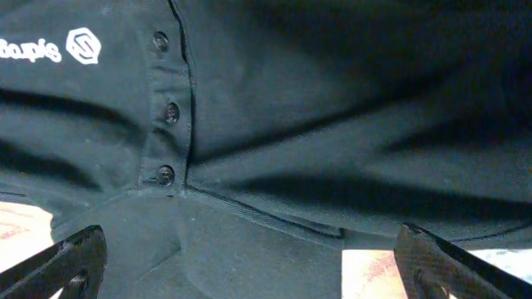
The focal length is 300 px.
- the black garment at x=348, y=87 up/down from approach axis (gripper frame): Up: 3.0 centimeters.
- the black garment offset left or right of the gripper: Right: 5.6 centimeters.
- the black garment forward offset from the fingertips along the gripper's pointing direction: 9.1 centimeters.
